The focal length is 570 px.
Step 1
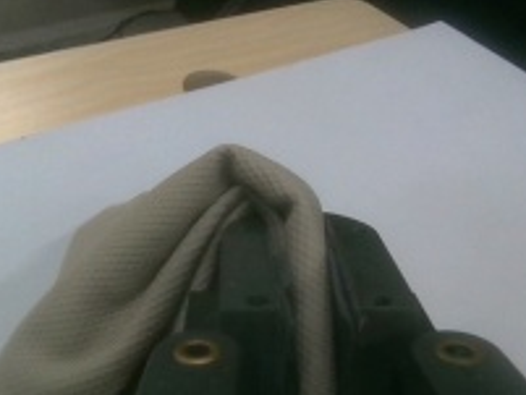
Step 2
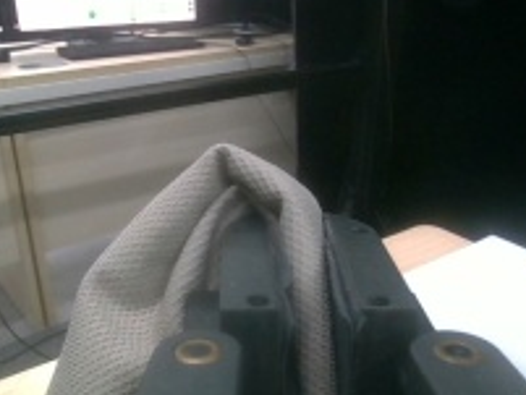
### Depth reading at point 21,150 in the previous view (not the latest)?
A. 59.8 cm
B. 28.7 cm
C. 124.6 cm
B

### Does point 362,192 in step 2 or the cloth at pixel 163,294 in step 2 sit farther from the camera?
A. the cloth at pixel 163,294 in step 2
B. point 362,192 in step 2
B

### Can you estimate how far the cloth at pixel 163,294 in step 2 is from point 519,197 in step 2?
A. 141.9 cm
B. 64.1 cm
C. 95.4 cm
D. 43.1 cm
A

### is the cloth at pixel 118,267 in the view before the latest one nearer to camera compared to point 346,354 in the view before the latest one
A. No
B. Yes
A

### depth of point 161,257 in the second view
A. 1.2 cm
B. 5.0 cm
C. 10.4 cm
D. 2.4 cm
C

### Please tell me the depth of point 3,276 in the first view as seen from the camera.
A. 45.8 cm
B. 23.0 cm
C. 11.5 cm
B

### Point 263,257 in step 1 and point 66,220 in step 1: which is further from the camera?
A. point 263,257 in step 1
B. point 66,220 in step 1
B

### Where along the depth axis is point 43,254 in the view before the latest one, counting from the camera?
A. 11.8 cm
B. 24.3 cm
B

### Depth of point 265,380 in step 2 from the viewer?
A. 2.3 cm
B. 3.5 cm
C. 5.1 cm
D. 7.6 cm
D

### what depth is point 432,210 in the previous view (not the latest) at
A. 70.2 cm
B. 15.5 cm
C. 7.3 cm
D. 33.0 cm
D

